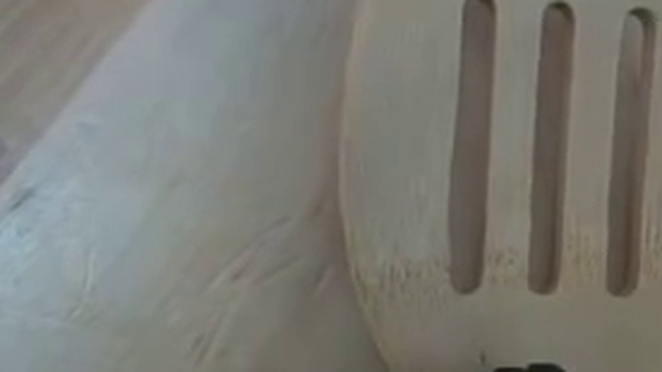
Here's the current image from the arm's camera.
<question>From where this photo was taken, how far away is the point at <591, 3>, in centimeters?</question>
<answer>Maybe 10.7 cm.</answer>
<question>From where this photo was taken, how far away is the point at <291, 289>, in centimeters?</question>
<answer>Maybe 9.6 cm.</answer>
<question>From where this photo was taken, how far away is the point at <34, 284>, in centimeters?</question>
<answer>Maybe 9.4 cm.</answer>
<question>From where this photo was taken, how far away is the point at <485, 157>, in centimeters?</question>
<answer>Maybe 10.3 cm.</answer>
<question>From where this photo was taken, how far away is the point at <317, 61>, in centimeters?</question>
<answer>Maybe 10.1 cm.</answer>
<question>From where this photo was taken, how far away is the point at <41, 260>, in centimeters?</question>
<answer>Maybe 9.5 cm.</answer>
